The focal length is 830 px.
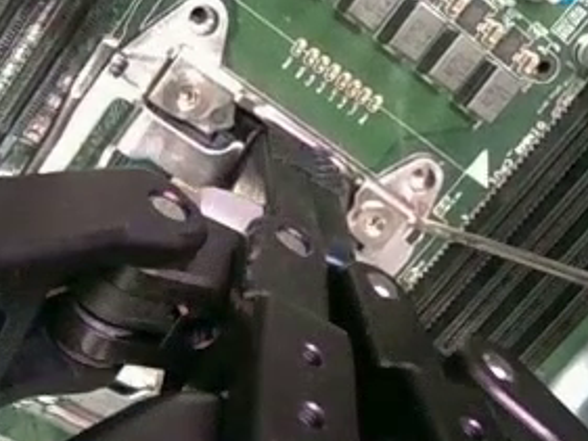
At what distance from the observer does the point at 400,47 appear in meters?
0.16

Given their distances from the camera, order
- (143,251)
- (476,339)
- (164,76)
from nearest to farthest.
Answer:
(143,251)
(476,339)
(164,76)

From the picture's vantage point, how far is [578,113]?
0.17 m

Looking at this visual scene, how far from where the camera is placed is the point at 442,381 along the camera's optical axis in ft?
0.35

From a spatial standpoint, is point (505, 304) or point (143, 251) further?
point (505, 304)

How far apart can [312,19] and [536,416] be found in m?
0.08

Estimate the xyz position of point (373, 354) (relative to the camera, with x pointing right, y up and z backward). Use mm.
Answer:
(11, -18, -113)

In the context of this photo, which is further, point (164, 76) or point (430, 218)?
point (430, 218)

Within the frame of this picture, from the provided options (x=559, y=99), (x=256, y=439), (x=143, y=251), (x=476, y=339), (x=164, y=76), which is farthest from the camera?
(x=559, y=99)

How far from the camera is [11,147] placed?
0.509ft

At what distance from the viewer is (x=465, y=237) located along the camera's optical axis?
0.18m

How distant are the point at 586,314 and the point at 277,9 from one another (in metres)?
0.10

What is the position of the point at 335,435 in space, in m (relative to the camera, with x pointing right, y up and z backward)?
(0.004, -0.022, -0.085)

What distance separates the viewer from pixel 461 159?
17.7 centimetres

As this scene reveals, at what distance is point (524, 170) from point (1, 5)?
110 mm

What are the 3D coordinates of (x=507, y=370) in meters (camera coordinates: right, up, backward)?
(0.031, -0.022, -0.125)

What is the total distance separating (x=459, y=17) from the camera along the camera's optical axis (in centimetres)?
16.4

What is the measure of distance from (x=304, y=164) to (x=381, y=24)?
0.03 metres

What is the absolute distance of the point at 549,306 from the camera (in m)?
0.20

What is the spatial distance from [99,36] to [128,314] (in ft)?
0.21

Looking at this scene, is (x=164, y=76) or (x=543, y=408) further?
(x=164, y=76)

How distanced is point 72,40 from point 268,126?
4.0 cm

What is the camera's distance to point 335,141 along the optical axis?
6.66 inches
